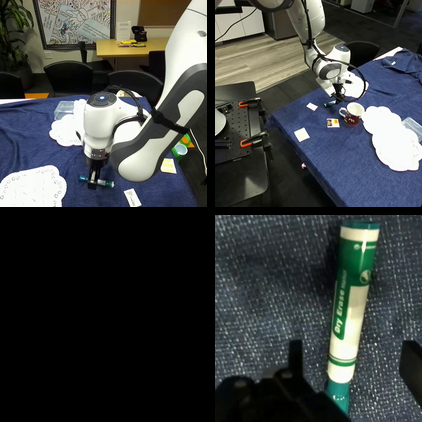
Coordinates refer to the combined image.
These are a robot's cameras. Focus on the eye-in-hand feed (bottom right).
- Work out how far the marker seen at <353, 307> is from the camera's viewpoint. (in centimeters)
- About 16.6 centimeters
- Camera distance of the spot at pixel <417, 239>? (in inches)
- About 6.7 inches
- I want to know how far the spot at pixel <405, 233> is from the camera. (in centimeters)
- About 16.9 centimeters
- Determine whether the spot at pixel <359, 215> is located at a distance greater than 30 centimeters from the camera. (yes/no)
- No
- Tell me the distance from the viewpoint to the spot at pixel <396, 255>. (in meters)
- About 0.173 meters
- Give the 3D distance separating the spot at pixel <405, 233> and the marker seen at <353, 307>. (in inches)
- About 2.0 inches
